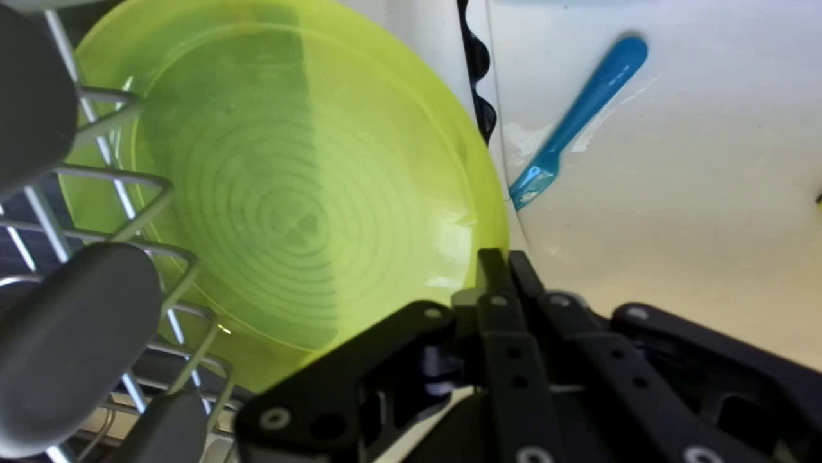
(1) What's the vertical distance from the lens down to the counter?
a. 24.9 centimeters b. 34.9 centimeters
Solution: b. 34.9 centimeters
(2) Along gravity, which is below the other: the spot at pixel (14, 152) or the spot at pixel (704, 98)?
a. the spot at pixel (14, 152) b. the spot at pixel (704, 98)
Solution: b. the spot at pixel (704, 98)
